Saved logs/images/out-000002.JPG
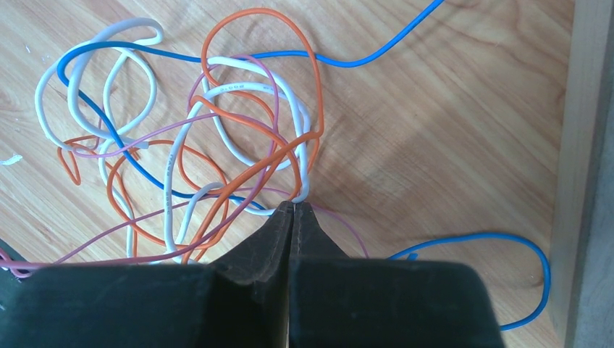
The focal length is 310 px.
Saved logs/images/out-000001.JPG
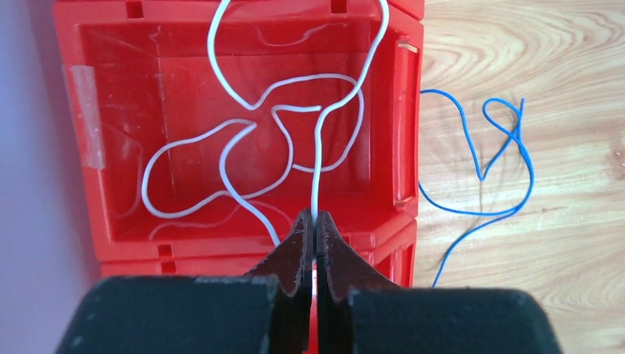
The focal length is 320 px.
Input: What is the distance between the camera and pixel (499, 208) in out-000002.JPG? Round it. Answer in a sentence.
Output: Pixel (499, 208) in out-000002.JPG lies at roughly 0.12 m from the camera.
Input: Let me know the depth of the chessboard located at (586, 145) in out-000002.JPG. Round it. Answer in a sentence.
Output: From where the picture was taken, the chessboard located at (586, 145) in out-000002.JPG is about 0.09 m away.
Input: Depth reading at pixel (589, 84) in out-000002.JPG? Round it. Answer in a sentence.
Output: Pixel (589, 84) in out-000002.JPG appears at a camera distance of 0.09 m.
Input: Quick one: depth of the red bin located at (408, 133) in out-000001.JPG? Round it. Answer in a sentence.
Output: Looking through the camera, the red bin located at (408, 133) in out-000001.JPG is about 0.19 m away.
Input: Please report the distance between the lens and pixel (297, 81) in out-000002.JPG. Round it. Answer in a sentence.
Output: From where the picture was taken, pixel (297, 81) in out-000002.JPG is about 0.13 m away.
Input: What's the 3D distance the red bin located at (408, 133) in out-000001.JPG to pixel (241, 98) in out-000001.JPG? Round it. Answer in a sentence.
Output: From the red bin located at (408, 133) in out-000001.JPG to pixel (241, 98) in out-000001.JPG it is 0.11 m.
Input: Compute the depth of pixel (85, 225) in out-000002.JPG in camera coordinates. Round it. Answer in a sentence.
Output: Looking through the camera, pixel (85, 225) in out-000002.JPG is about 0.23 m away.
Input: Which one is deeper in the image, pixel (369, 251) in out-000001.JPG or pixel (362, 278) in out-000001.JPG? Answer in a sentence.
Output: Of pixel (362, 278) in out-000001.JPG and pixel (369, 251) in out-000001.JPG, the one farther from the camera is pixel (369, 251) in out-000001.JPG.
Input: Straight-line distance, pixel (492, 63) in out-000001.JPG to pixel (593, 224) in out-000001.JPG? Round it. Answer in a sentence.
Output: The direct distance between pixel (492, 63) in out-000001.JPG and pixel (593, 224) in out-000001.JPG works out to 0.16 m.
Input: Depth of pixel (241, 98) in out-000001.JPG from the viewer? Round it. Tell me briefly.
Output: The depth at pixel (241, 98) in out-000001.JPG is 0.21 m.
